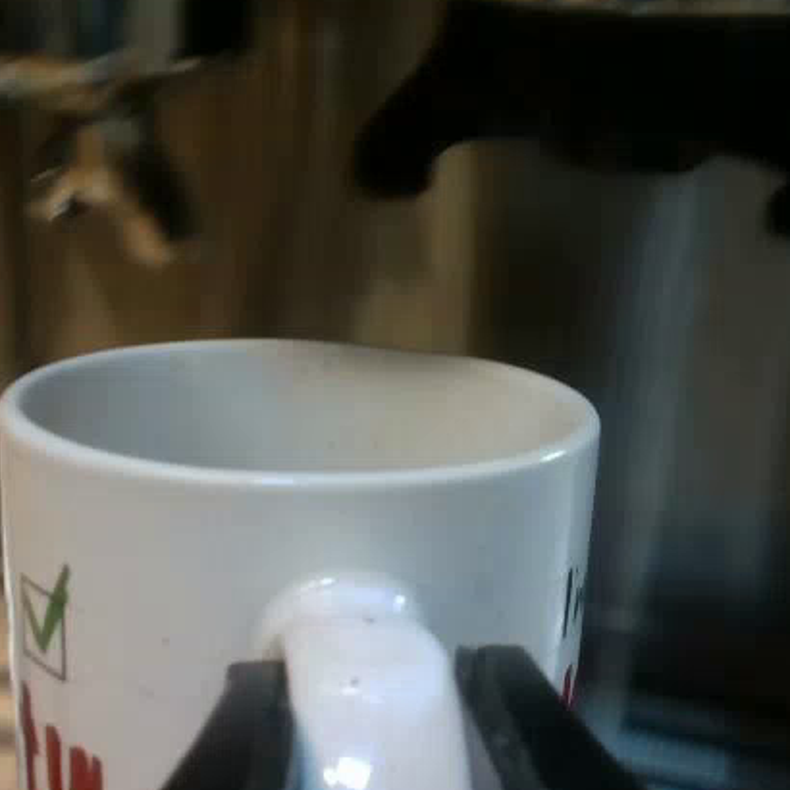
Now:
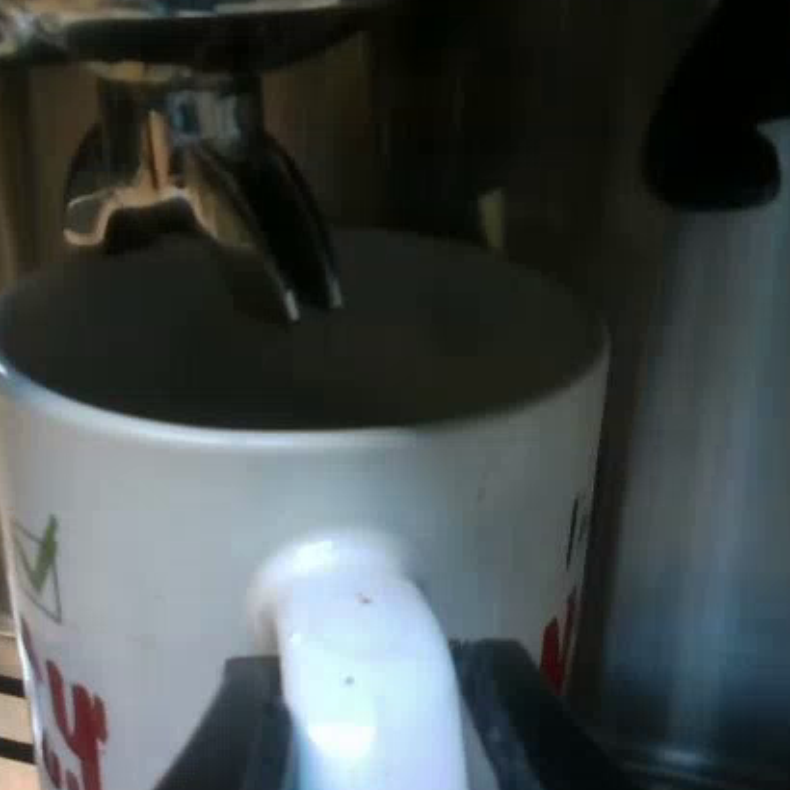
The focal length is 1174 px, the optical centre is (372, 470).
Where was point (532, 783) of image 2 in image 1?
on the gripper
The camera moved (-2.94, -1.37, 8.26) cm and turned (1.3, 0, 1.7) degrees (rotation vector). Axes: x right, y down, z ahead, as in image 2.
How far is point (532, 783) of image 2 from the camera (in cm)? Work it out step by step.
In image 1: it moves with the camera, so can't triangulate
Depth ≈ 8.4 cm
